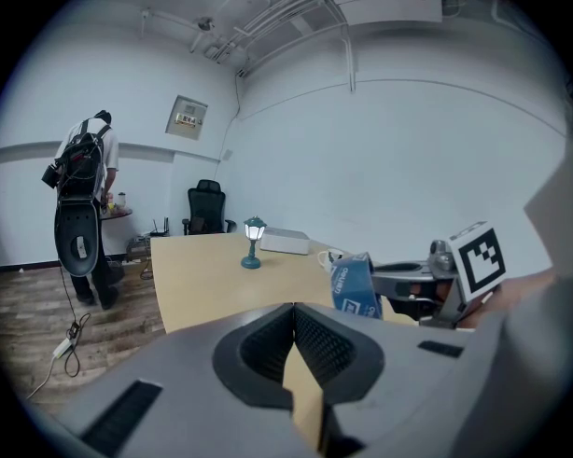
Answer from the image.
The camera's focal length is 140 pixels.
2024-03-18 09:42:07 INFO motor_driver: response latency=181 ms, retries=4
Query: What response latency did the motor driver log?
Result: 181 ms
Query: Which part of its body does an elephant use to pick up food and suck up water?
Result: An elephant uses its trunk.
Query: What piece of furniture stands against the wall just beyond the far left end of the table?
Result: It is a black office chair.
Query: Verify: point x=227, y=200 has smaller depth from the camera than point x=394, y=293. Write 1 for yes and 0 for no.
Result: 0
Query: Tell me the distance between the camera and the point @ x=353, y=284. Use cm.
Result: Looks like 13.1 cm.
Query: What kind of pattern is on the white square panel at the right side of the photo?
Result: It has a blocky black-and-white pattern, like a fiducial marker.
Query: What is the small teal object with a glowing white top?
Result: Lamp
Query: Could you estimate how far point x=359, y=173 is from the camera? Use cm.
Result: I'd estimate 86.5 cm.
